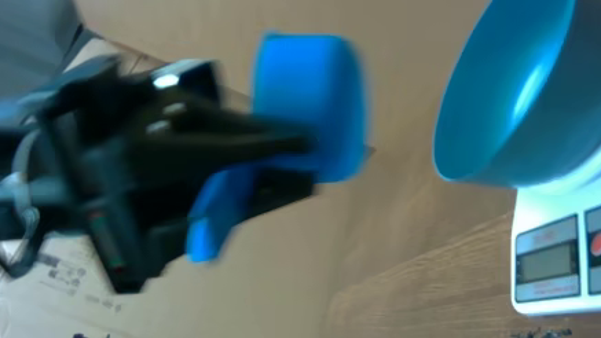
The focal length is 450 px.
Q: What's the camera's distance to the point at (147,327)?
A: 0.902 metres
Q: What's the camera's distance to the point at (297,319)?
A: 0.990 metres
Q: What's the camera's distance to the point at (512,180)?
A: 0.289 metres
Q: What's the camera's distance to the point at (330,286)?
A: 0.961 metres
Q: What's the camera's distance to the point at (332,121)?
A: 0.195 metres
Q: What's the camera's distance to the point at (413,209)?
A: 0.638 metres
